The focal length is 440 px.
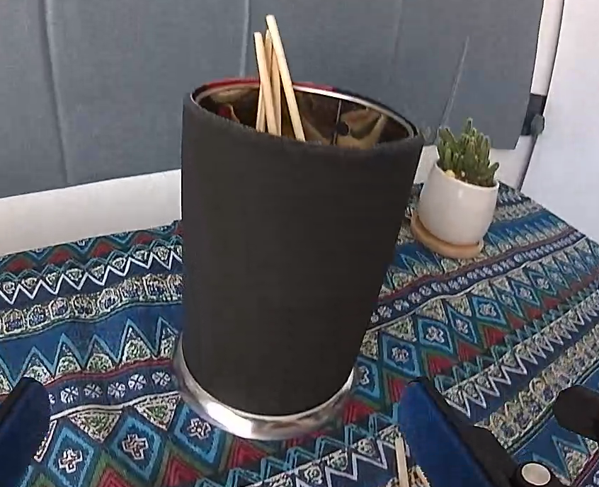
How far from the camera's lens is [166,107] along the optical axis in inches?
16.63

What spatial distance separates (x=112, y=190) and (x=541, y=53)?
2.624ft

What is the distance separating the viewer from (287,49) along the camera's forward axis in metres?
0.46

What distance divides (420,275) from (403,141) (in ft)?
0.76

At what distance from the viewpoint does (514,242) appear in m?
0.47

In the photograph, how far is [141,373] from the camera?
24.1 cm

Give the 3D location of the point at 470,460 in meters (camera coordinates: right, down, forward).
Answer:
(0.037, 0.044, 0.078)

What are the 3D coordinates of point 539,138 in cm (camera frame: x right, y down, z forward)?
(51.6, -22.1, 80.6)

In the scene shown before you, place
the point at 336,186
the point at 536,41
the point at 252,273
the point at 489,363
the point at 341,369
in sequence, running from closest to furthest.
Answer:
the point at 336,186 < the point at 252,273 < the point at 341,369 < the point at 489,363 < the point at 536,41

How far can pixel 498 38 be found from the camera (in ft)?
2.02

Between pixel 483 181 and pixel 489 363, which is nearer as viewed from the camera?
pixel 489 363

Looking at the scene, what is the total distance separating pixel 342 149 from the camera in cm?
14.7

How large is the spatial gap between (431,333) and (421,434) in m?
0.23

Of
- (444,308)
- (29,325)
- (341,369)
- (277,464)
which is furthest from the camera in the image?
(444,308)

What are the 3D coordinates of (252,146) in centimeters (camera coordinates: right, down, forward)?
(-1.6, -3.4, 14.8)

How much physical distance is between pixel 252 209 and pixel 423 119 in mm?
538

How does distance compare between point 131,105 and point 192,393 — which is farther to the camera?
point 131,105

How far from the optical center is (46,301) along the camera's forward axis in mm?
280

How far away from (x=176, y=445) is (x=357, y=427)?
10.5 centimetres

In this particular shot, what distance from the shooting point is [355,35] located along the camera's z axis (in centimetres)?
48.6

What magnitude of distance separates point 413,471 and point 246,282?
5.78 inches

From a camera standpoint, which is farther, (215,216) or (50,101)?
(50,101)

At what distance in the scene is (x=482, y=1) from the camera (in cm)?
55.9
